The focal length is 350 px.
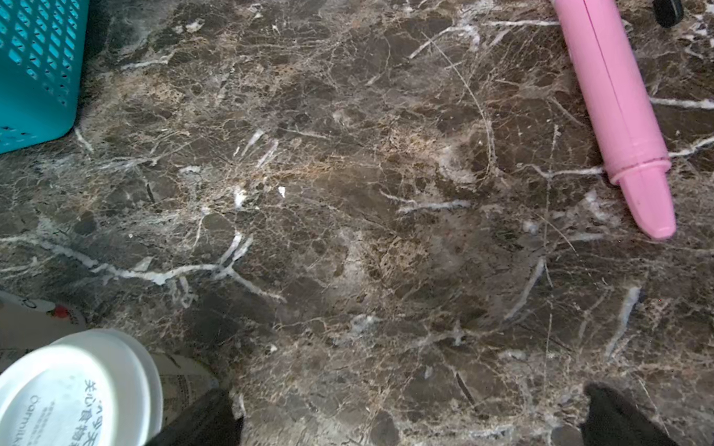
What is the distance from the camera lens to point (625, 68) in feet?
0.62

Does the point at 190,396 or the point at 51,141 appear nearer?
the point at 190,396

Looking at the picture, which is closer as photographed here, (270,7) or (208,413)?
(208,413)

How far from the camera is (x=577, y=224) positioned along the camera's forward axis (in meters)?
0.20

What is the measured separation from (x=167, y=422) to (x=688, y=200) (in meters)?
0.31

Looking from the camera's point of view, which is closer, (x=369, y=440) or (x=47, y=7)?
(x=369, y=440)

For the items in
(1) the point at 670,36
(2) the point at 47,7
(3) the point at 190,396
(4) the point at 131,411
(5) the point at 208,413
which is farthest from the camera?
(2) the point at 47,7

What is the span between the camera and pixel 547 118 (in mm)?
228

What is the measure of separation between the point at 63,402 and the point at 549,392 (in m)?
0.23

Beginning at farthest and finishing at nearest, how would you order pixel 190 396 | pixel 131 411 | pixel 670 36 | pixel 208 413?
pixel 670 36 > pixel 190 396 > pixel 131 411 > pixel 208 413

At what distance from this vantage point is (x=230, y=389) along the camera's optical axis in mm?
228

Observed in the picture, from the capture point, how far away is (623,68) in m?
0.19

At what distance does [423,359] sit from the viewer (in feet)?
0.68

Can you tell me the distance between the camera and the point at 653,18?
230 millimetres

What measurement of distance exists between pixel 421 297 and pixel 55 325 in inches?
8.57

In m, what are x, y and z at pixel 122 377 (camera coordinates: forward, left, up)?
(0.163, 0.094, -0.058)

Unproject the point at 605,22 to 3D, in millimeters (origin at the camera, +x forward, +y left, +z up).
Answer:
(199, -159, 120)

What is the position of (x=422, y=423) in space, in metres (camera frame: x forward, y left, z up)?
(0.198, -0.037, -0.102)

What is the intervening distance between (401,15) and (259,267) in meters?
0.21

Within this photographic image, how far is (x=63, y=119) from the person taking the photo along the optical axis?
0.30m

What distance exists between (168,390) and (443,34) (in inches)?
10.85

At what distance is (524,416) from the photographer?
18.6 centimetres

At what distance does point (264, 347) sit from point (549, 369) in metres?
0.17
